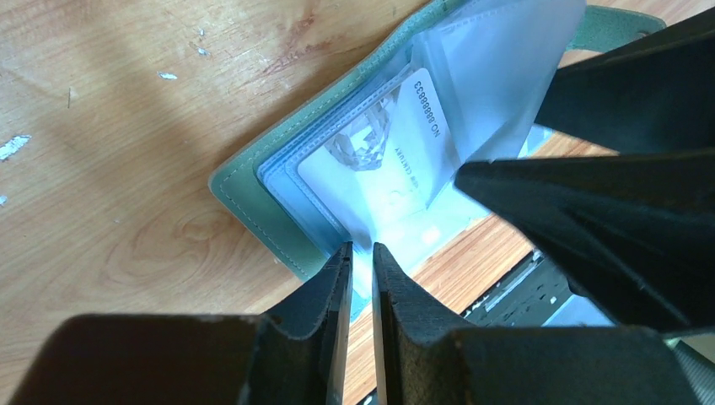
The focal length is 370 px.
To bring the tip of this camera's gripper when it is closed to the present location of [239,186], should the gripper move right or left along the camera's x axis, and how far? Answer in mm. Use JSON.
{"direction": "left", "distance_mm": 37}

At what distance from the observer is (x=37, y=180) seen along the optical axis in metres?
0.088

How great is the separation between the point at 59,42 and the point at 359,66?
7.7 cm

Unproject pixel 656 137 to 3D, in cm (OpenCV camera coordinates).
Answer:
(10.8, -2.5, 13.3)

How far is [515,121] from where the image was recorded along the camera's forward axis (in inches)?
6.18

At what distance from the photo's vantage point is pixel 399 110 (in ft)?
0.406

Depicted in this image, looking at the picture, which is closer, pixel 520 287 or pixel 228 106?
pixel 228 106

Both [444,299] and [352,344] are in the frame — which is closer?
[352,344]

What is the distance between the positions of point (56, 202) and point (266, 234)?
5.7 centimetres

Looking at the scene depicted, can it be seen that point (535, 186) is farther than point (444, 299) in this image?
No

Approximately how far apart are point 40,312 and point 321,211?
0.086 m

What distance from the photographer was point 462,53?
0.434 feet

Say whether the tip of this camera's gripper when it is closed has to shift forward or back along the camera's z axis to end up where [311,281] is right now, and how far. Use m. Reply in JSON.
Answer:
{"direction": "back", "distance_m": 0.049}

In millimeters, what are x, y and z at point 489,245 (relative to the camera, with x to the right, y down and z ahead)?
(79, 25, 230)

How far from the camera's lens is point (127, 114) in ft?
0.302

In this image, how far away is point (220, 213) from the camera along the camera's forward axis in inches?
4.66

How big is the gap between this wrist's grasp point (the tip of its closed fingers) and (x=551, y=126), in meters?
0.097

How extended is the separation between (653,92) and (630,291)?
0.067 m

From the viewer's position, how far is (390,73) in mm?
123

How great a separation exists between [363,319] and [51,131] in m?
0.149

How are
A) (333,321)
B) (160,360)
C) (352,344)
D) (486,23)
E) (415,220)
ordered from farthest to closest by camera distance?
(352,344), (415,220), (486,23), (333,321), (160,360)

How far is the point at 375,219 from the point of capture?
0.143 metres

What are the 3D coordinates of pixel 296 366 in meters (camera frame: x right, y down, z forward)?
(-0.009, 0.020, 0.046)

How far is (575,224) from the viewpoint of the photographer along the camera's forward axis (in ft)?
0.369

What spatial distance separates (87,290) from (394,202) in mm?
104

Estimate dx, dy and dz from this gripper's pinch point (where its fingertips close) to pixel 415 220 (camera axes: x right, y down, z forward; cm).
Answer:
(2.3, -1.1, 0.6)

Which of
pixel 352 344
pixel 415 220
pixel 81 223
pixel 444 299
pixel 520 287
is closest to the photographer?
pixel 81 223
